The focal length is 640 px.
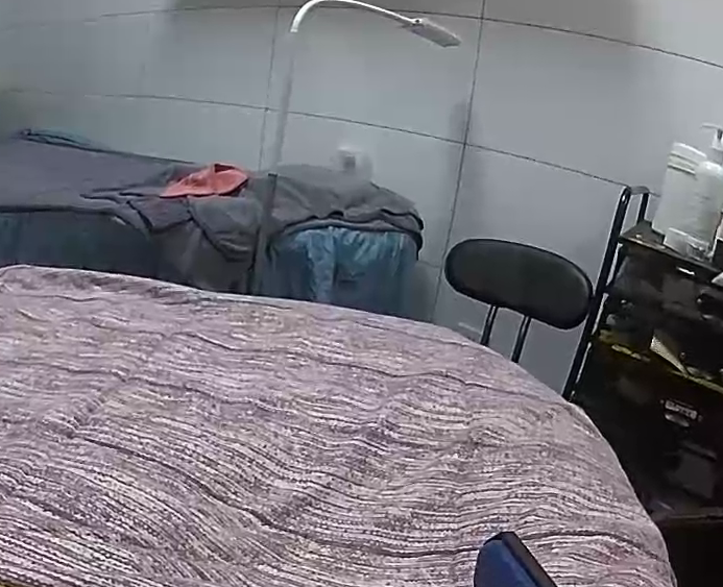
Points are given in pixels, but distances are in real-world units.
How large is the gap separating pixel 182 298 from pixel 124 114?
1.68 m

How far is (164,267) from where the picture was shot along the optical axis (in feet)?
3.13

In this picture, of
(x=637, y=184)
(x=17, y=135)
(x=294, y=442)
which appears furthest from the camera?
(x=17, y=135)

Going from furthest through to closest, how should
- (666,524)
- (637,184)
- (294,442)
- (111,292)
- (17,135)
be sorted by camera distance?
(17,135), (637,184), (111,292), (666,524), (294,442)

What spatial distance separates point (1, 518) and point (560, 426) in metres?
0.38

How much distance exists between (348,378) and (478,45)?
3.716ft

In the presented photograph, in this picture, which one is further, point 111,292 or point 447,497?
point 111,292

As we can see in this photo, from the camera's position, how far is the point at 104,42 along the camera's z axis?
2045 mm

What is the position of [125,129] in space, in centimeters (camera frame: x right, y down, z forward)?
(-77.9, -57.5, 203.7)

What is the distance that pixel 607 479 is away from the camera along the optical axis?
0.40 meters

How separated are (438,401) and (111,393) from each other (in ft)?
0.77

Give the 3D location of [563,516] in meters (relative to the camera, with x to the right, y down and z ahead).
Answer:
(0.125, 0.127, 0.354)

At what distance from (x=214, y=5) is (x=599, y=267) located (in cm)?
130.3

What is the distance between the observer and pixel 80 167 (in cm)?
142.3

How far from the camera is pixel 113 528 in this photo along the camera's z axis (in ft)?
0.94

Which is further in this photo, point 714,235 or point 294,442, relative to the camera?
point 714,235

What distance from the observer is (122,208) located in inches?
38.70

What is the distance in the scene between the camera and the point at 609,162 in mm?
1261

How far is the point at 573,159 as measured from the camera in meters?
1.30

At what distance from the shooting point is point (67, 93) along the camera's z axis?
219.7 centimetres

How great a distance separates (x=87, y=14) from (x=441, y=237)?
1.61 metres

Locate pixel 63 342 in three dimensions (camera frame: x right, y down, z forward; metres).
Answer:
(-0.244, 0.038, 0.486)
